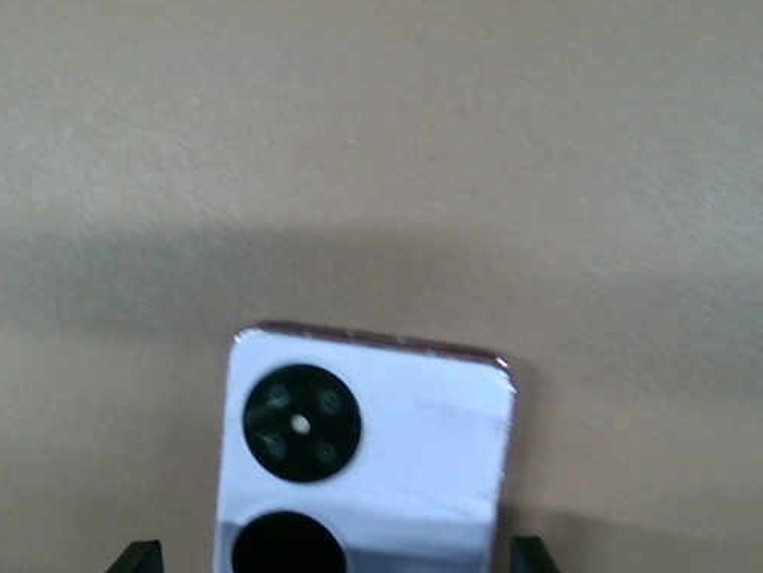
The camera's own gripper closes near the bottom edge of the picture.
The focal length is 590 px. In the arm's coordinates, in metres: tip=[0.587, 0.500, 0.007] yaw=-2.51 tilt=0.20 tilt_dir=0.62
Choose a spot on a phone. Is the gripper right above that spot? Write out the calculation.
Phone: at (366, 492)
Spot straight below the gripper: (338, 549)
Offset right in the picture ≈ 0.011 m
Offset up in the picture ≈ 0.020 m
Picture right, in the arm's axes = (cos(yaw), sin(yaw)) = (cos(-2.51), sin(-2.51)) = (-0.807, -0.590)
Picture up, in the arm's axes = (-sin(yaw), cos(yaw)) = (0.590, -0.807)
Move = offset right × picture right + offset up × picture up = 0.011 × (-0.807, -0.590) + 0.020 × (0.590, -0.807) = (0.003, -0.023) m
Goal = tip + move = (0.587, 0.500) + (0.003, -0.023) = (0.590, 0.477) m
Length of the move = √(0.003² + (-0.023)²) = 0.023 m
Lined up (within 0.02 m)? 0.023 ≥ 0.02, so no
